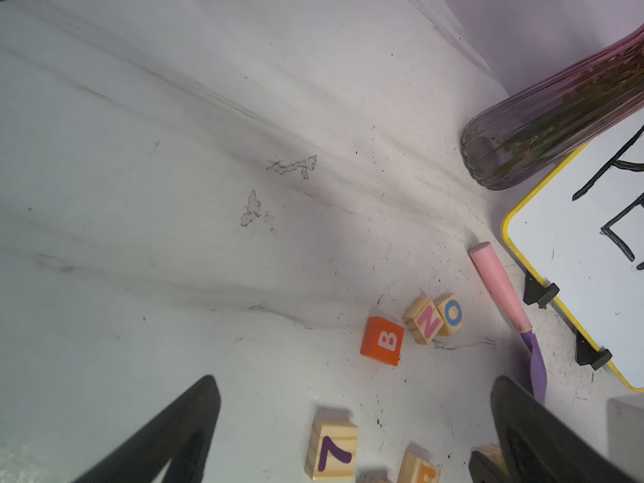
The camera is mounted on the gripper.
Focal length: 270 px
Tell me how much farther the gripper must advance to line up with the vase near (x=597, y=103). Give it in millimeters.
227 millimeters
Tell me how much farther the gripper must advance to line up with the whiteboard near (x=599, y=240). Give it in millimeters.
241 millimeters
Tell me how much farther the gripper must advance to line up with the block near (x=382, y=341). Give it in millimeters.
98 millimeters
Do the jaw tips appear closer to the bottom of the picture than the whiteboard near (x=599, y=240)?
yes
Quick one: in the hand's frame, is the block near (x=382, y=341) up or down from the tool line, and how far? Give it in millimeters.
down: 80 millimeters
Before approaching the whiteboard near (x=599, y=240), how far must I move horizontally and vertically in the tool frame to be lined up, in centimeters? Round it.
right: 31 centimeters, then down: 7 centimeters
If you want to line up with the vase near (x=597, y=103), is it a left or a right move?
right
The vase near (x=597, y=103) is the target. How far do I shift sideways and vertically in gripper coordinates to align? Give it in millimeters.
right: 231 millimeters, then up: 79 millimeters
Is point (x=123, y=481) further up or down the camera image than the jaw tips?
down
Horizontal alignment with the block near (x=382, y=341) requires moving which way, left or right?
right
